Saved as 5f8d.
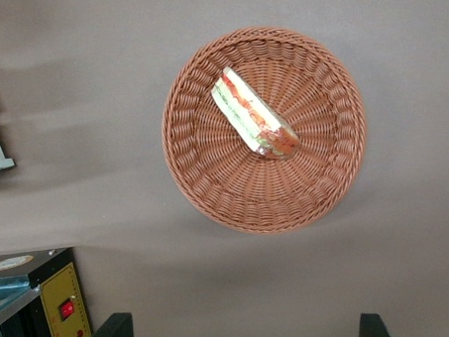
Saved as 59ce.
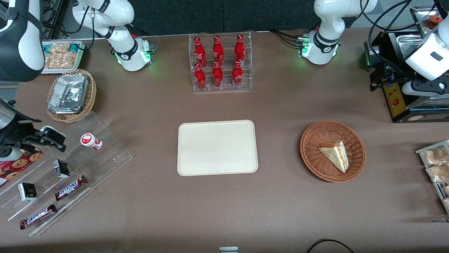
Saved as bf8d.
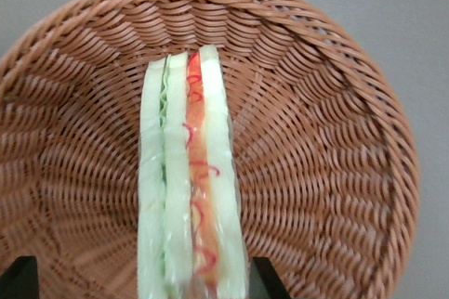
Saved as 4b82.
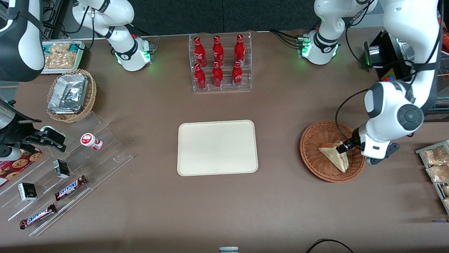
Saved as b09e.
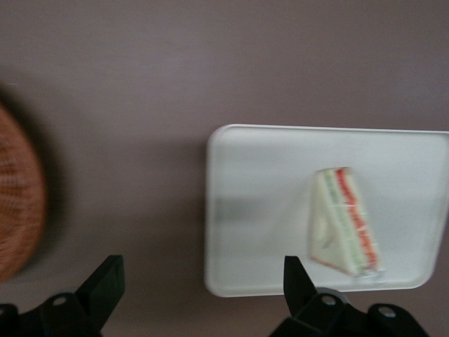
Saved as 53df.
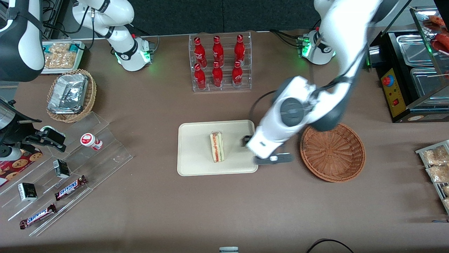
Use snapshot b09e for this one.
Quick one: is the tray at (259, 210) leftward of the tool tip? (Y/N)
N
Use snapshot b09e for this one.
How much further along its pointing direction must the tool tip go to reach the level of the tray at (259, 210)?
Along where the gripper points, the separation between its tips and the tray at (259, 210) is 23.2 cm.
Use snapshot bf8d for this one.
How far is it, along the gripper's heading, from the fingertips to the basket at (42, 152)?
Along the gripper's pointing direction, the basket at (42, 152) lies ahead of the fingertips by 11.3 cm.
